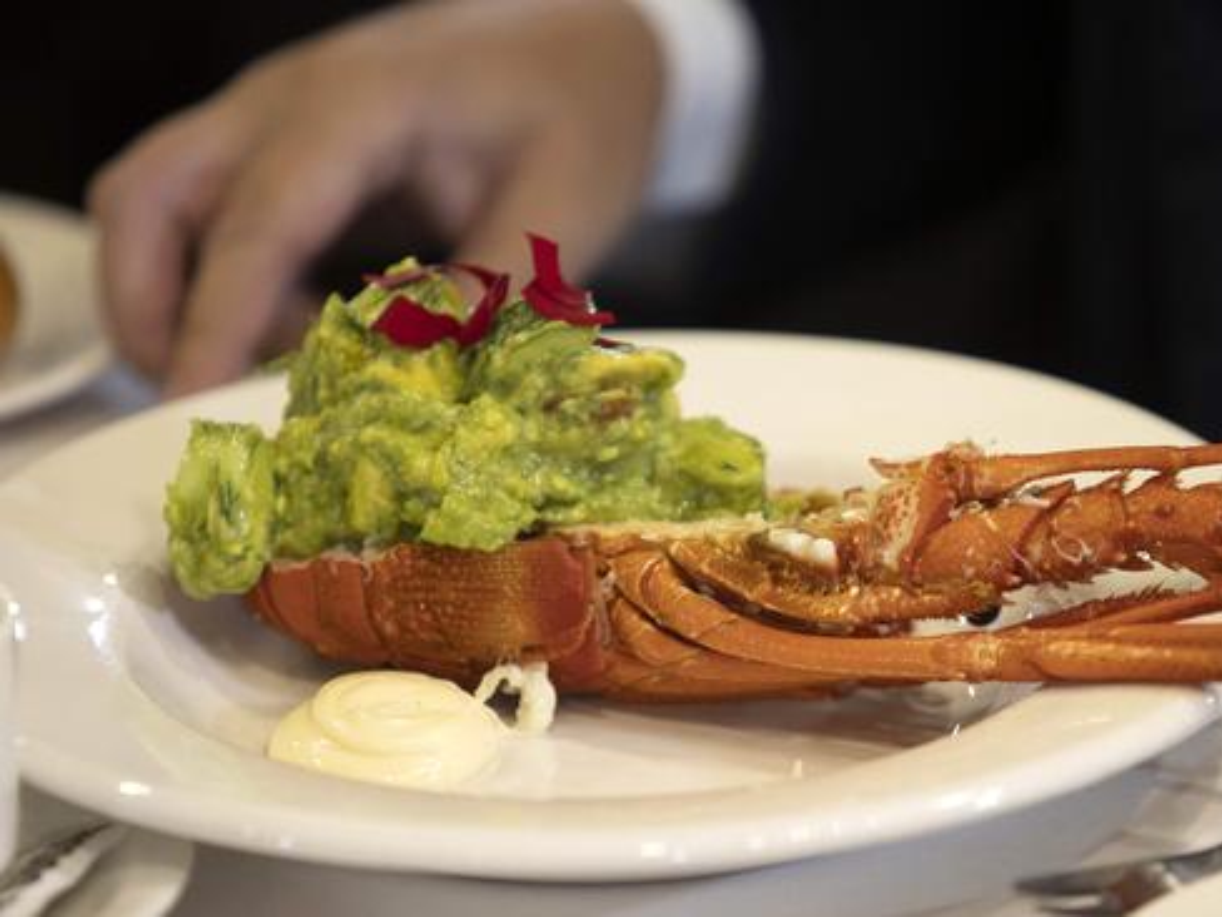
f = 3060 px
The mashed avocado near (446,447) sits 62.3cm from the camera.
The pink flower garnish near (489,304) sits 64.4cm from the camera.
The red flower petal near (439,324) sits 64.6cm from the camera.
